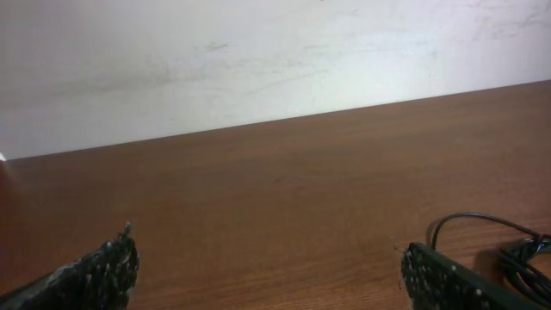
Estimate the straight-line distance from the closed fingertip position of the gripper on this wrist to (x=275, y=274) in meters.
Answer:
0.21

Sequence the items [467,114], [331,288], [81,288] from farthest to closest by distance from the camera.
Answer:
[467,114], [331,288], [81,288]

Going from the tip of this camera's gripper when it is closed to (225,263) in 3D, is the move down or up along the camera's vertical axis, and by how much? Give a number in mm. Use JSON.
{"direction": "down", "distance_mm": 85}

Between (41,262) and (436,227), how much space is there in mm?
469

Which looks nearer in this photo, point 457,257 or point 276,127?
point 457,257

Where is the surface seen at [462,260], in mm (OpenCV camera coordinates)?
(185, 104, 274)

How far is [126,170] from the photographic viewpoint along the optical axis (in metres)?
0.51

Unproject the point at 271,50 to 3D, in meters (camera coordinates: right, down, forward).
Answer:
(-0.009, -0.210, 0.558)

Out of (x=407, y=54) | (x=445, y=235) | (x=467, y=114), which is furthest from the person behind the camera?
(x=407, y=54)

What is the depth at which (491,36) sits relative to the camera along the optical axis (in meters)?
0.59

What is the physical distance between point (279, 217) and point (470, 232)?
0.22 metres

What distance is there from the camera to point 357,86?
0.61 m

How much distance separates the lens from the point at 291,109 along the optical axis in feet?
2.04

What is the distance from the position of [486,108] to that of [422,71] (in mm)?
147

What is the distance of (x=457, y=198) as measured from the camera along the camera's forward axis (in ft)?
1.15

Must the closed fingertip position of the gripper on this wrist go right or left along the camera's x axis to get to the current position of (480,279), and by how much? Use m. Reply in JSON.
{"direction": "right", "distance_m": 0.052}

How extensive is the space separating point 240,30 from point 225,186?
1.004 ft

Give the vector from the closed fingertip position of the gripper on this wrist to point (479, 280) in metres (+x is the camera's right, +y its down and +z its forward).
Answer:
(0.051, -0.003, -0.027)

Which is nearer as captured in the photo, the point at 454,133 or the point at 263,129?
the point at 454,133

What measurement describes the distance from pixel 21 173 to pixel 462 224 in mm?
755

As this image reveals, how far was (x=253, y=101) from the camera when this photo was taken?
0.60 metres

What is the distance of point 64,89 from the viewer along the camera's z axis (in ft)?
1.82

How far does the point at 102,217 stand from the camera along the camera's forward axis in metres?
0.40

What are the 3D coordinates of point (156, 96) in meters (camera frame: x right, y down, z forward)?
(-0.249, -0.124, 0.580)

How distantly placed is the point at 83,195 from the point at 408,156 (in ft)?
1.74

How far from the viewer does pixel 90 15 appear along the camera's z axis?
50.0 cm

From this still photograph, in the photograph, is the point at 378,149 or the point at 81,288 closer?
the point at 81,288
